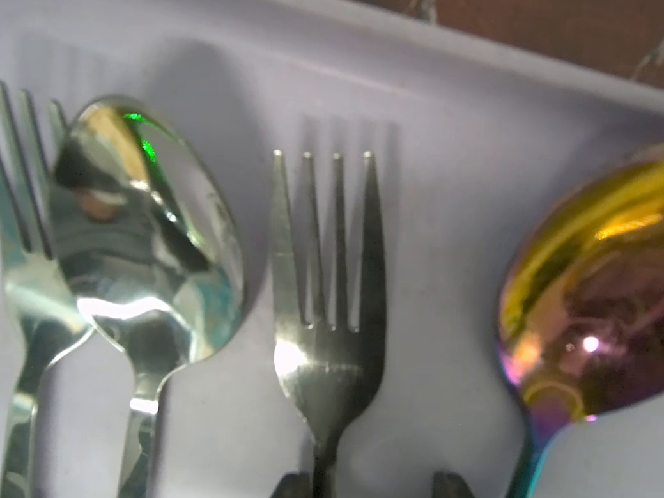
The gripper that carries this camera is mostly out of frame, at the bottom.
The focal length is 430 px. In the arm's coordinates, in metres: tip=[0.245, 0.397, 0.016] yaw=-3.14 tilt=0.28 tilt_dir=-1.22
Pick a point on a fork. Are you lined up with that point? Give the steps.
Fork: at (40, 301)
Spot straight below the gripper: (372, 490)
Offset right in the image ≈ -0.072 m
Offset up in the image ≈ 0.039 m
Image right, in the arm's axes = (cos(yaw), sin(yaw)) = (cos(-3.14), sin(-3.14)) = (-1.000, -0.002)
Image up, in the arm's axes = (-sin(yaw), cos(yaw)) = (0.002, -1.000)
Move = offset right × image right + offset up × image up = -0.072 × (-1.000, -0.002) + 0.039 × (0.002, -1.000) = (0.072, -0.039) m
Goal = tip + move = (0.245, 0.397) + (0.072, -0.039) = (0.317, 0.358) m
Length of the move = √(0.072² + (-0.039)²) = 0.082 m
Lined up (within 0.02 m)? 0.082 ≥ 0.02, so no
